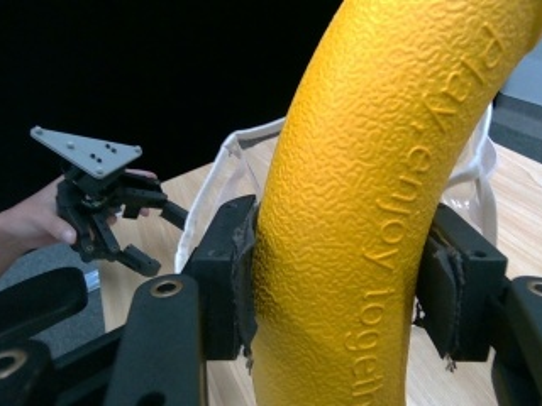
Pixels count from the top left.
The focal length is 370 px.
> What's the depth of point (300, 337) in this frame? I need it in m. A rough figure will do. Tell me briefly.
The depth of point (300, 337) is 0.08 m.
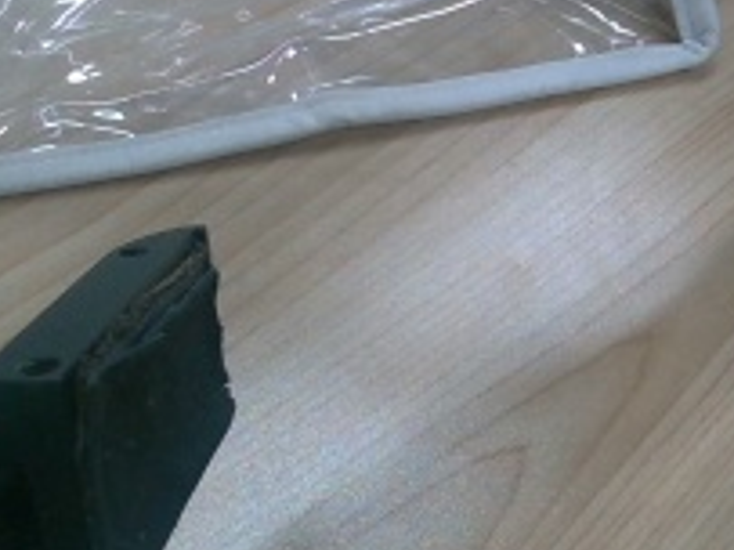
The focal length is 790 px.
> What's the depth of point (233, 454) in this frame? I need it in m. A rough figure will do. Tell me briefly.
The depth of point (233, 454) is 0.15 m.
